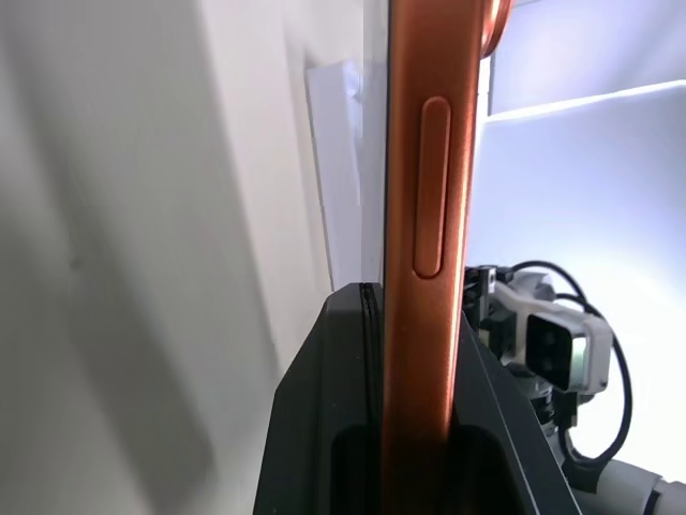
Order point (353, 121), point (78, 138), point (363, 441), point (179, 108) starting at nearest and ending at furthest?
1. point (363, 441)
2. point (78, 138)
3. point (179, 108)
4. point (353, 121)

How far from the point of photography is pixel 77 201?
0.095 meters

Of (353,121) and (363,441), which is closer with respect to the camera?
(363,441)

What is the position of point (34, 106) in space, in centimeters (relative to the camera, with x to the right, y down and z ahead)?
(-6.5, -3.2, 8.8)

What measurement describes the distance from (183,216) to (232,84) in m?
0.066

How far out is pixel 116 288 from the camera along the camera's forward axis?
10.2cm

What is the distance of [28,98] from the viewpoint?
86 mm

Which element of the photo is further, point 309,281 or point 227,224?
point 309,281

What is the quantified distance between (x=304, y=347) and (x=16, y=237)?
2.40 inches

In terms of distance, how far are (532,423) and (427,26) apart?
0.057 metres

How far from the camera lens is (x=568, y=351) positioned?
9.68 inches

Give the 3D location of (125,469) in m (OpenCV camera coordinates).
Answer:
(-0.051, 0.050, 0.099)

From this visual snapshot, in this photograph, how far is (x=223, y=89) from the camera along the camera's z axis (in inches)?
6.26

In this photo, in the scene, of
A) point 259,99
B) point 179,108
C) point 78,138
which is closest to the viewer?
point 78,138

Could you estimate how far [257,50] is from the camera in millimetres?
190

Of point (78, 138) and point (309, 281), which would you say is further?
point (309, 281)

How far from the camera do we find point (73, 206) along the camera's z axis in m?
0.094

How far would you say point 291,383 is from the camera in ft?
0.218

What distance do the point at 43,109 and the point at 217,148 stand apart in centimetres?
6.5

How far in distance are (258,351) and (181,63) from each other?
10.5 centimetres

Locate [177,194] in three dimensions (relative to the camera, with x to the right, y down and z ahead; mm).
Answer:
(-51, -20, 128)

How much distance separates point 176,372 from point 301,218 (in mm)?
120

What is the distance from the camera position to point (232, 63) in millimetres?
167
